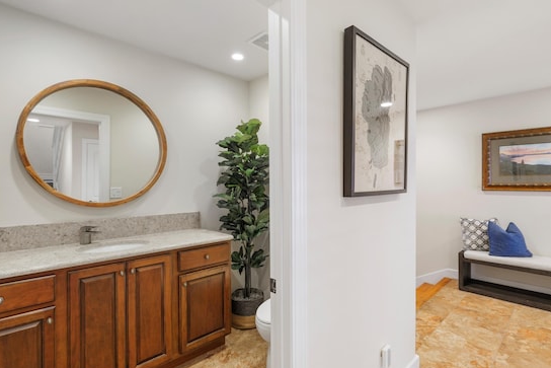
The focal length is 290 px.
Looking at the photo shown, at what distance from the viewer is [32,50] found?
77.9 inches

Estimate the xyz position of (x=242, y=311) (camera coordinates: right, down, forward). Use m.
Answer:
(-0.31, 1.20, 2.68)

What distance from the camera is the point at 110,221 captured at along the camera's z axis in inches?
88.9

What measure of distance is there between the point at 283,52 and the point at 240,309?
2.34 metres

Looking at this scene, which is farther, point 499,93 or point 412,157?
point 499,93

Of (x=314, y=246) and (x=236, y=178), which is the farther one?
(x=236, y=178)

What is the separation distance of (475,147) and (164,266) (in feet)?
13.0

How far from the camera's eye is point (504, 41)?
2.18 m

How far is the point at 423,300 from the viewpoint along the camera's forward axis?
3185 millimetres

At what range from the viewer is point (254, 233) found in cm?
260

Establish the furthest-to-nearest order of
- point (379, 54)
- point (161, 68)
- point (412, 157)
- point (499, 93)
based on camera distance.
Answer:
point (499, 93) > point (161, 68) > point (412, 157) > point (379, 54)

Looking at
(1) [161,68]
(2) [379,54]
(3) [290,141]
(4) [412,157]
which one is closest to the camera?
(3) [290,141]

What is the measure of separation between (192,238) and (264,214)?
706mm

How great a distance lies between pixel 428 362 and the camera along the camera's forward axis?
2043mm

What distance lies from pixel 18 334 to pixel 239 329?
163 centimetres

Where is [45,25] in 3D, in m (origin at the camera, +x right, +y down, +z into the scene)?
(-1.56, -1.07, 2.02)

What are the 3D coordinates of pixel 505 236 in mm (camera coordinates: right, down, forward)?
(2648, 608, 3214)

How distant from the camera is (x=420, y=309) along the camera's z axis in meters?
2.95

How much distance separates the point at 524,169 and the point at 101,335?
175 inches

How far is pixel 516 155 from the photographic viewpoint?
341 cm

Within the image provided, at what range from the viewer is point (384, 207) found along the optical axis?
1.63 m

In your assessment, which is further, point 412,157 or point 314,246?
point 412,157

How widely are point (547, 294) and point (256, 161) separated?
143 inches
